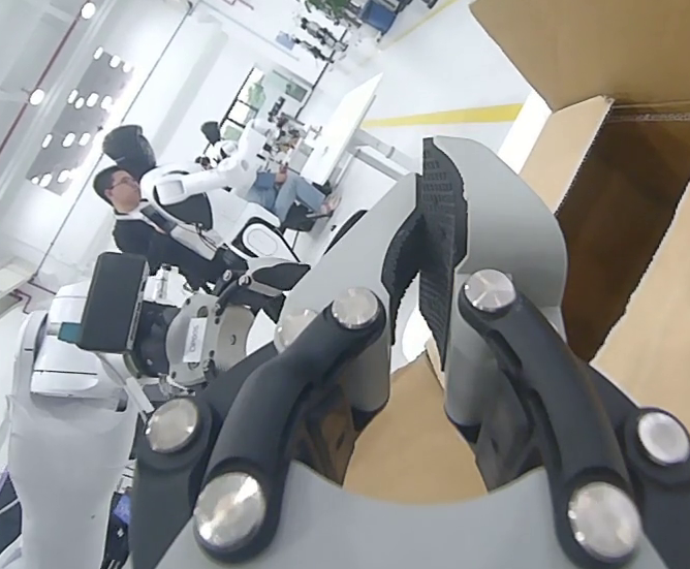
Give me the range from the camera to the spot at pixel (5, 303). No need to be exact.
6.8 meters

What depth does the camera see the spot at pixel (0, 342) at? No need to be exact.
6.7 meters

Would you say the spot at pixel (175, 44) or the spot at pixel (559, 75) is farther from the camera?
The spot at pixel (175, 44)

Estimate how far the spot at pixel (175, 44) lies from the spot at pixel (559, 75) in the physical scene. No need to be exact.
6.9 meters

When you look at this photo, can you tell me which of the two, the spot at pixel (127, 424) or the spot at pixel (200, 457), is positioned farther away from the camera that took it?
The spot at pixel (127, 424)

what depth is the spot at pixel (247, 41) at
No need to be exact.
6.1 meters

